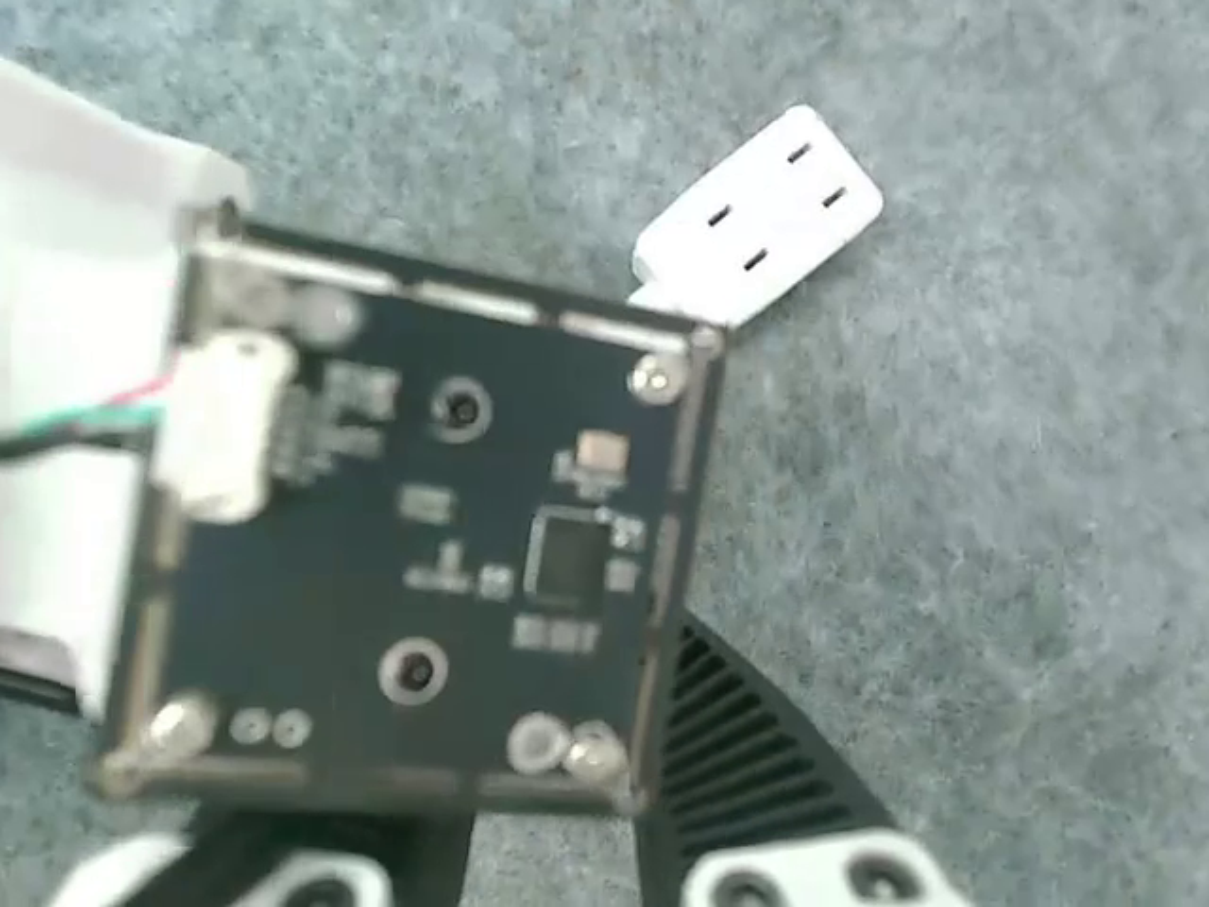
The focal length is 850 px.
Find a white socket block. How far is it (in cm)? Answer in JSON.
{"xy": [756, 216], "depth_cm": 18.9}
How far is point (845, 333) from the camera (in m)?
0.20
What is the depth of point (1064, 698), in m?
0.20
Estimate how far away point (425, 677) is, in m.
0.07
